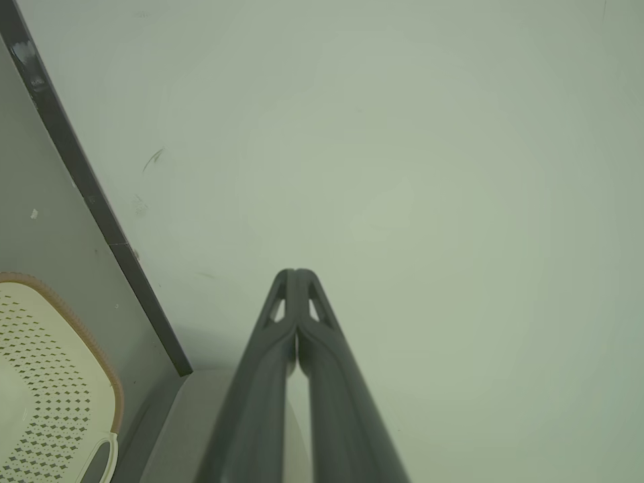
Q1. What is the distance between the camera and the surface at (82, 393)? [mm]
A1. 425mm.

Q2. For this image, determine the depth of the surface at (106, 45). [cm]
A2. 43.2cm.

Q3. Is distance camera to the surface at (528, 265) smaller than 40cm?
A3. No.

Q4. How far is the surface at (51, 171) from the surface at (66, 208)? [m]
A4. 0.067m.

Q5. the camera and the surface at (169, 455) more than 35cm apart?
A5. Yes.

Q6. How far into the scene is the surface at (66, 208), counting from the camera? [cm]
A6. 52.4cm.

